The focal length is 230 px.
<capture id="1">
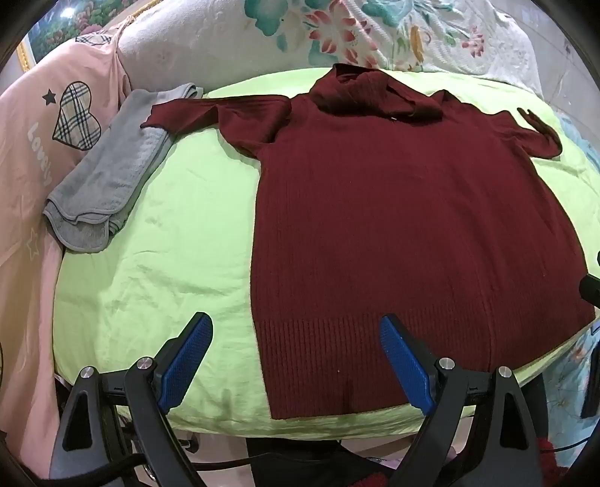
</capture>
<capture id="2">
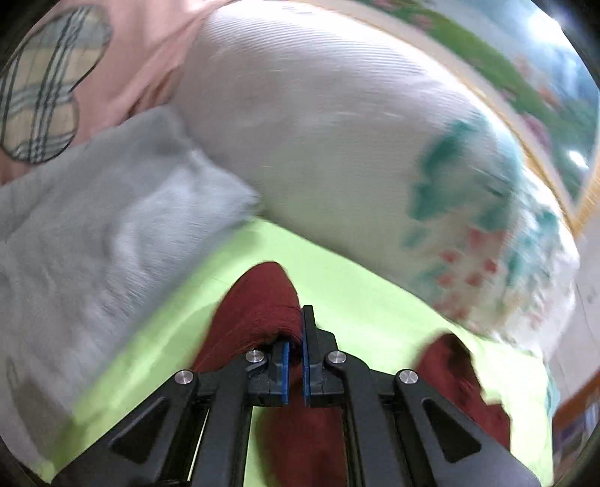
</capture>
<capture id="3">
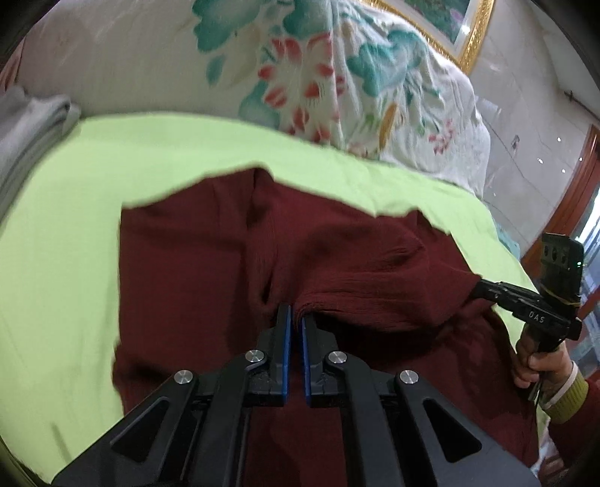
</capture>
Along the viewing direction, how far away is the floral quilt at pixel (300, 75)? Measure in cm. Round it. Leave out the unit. 32
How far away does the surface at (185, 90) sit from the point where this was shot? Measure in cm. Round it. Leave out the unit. 29
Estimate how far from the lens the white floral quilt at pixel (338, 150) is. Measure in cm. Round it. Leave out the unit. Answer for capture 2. 28
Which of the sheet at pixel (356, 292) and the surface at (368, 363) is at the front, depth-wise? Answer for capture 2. surface at (368, 363)
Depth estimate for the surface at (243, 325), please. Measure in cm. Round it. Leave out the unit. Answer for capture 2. 10
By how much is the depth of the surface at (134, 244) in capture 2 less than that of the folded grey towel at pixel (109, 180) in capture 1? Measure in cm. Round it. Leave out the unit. 14
